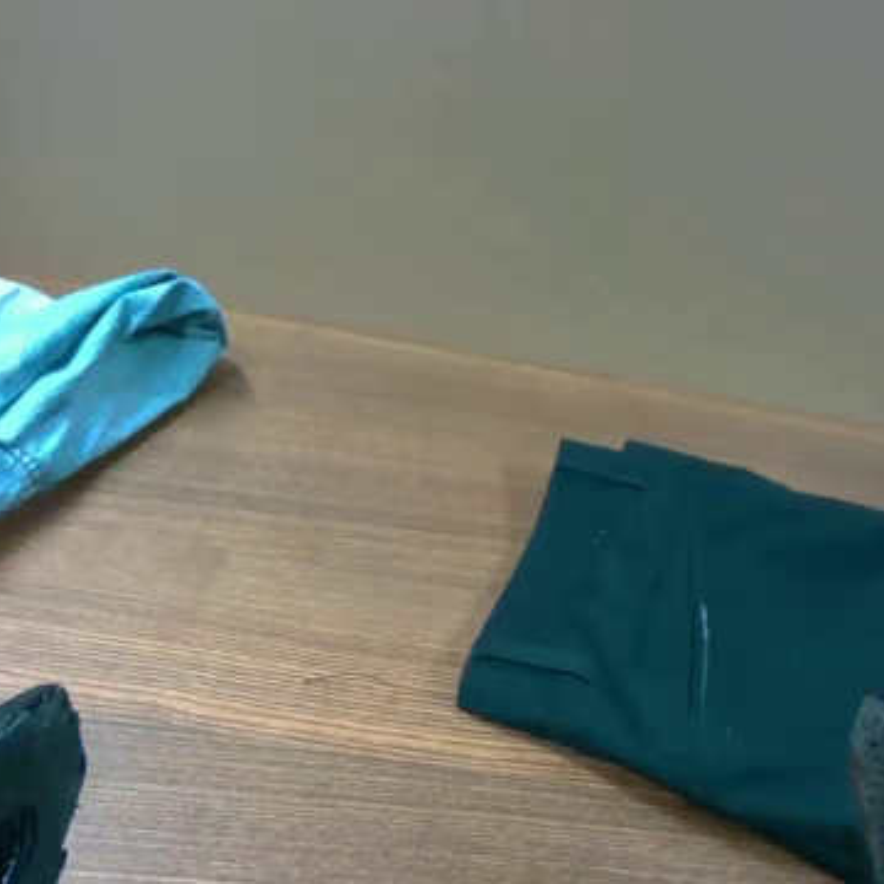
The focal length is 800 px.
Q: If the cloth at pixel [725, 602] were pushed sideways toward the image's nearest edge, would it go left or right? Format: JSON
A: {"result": "right"}
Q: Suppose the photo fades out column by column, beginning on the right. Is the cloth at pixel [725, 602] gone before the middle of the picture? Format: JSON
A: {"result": "yes"}
